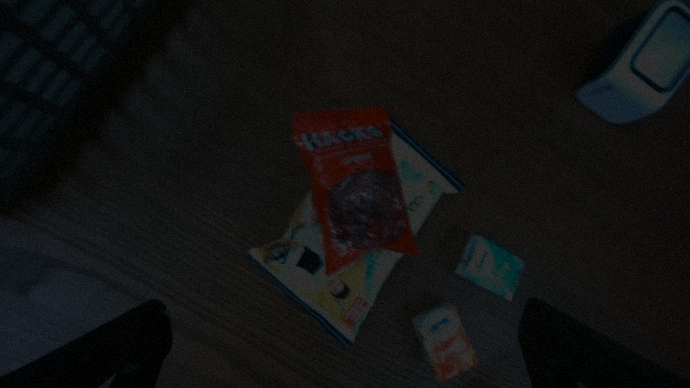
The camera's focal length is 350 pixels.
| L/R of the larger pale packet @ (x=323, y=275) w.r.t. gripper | Left. |
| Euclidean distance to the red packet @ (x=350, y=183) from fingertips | 25.0 centimeters. |
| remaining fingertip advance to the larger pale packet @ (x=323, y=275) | 20.1 centimeters. |
